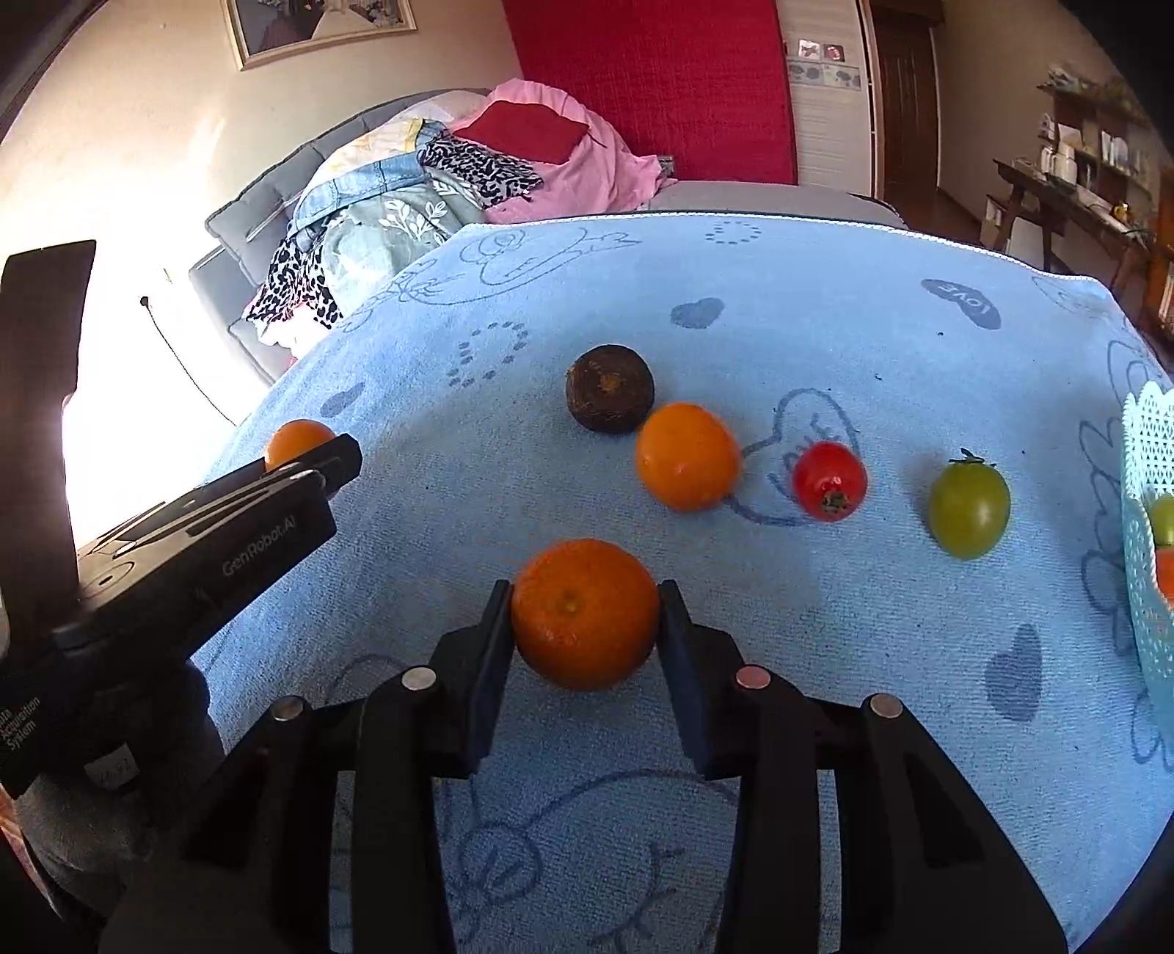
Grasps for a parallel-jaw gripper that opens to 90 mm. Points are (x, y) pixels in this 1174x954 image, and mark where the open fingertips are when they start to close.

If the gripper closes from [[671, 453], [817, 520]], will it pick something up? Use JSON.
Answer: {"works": false, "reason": "finger_hits_object"}

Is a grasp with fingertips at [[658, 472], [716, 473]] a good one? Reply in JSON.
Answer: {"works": false, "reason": "too_narrow"}

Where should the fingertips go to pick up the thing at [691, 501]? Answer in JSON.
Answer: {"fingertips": [[610, 473], [765, 472]]}

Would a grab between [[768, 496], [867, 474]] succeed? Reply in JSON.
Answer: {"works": true}

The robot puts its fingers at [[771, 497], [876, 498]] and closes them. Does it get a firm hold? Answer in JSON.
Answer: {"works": true}

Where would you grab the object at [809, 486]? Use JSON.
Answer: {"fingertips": [[765, 470], [884, 519]]}

